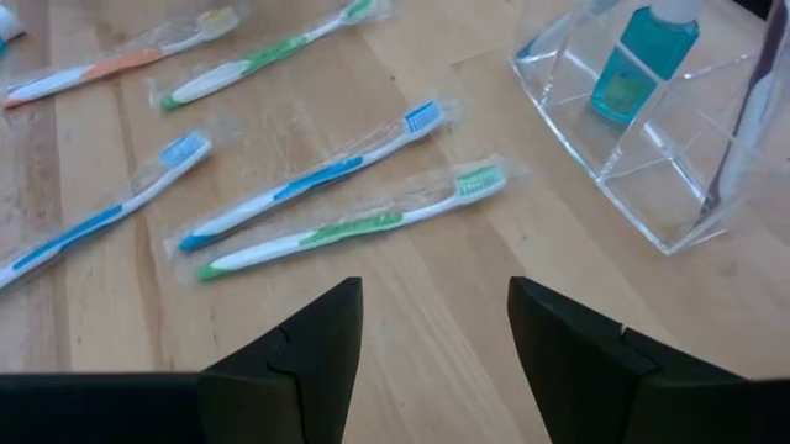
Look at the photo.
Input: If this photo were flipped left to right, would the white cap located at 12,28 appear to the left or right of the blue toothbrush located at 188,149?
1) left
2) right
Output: 2
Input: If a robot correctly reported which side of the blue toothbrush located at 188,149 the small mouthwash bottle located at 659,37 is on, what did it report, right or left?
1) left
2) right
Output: 2
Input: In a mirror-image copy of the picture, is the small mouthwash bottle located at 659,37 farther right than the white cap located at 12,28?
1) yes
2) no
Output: 2
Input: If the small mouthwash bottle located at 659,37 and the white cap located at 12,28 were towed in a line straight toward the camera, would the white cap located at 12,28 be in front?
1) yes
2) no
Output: 2
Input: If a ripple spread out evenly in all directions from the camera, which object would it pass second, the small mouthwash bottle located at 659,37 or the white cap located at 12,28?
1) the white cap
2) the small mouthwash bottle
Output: 1
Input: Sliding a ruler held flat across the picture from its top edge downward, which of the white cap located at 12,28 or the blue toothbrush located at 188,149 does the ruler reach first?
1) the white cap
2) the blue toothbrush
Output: 1
